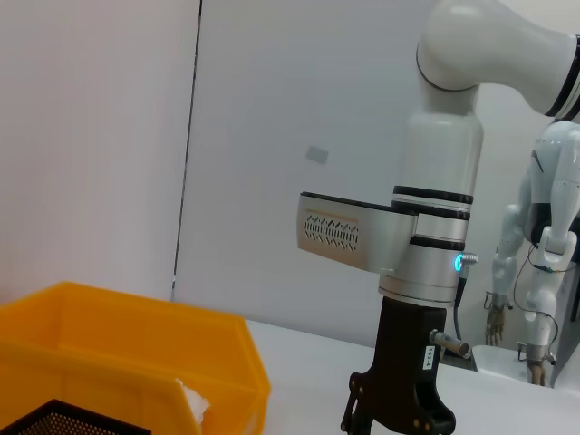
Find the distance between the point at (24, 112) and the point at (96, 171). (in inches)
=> approx. 4.9 inches
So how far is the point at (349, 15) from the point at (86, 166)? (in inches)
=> approx. 15.4 inches
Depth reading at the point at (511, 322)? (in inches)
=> approx. 96.1 inches
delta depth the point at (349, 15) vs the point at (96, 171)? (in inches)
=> approx. 5.0 inches
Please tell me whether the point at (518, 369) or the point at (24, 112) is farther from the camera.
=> the point at (518, 369)
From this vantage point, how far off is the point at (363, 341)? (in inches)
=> approx. 30.7 inches
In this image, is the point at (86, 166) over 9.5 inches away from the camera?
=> yes
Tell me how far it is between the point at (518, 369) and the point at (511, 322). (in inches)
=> approx. 18.0 inches
